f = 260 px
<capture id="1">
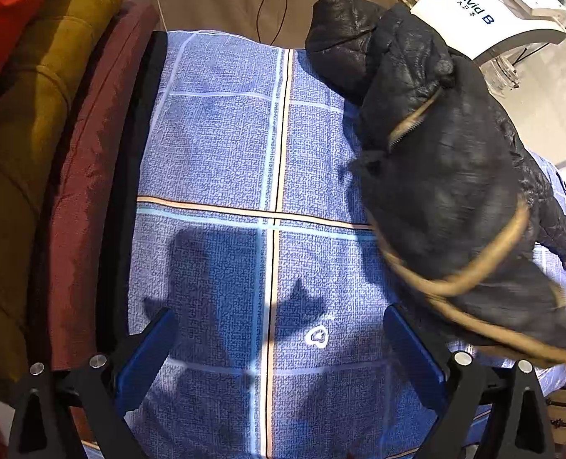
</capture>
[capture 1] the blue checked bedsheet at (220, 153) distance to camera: 233 millimeters
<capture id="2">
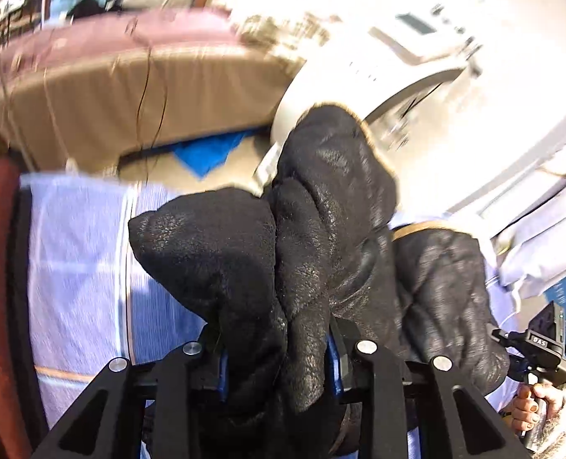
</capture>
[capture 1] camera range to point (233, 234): 218 millimeters
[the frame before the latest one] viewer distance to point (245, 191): 228 millimeters
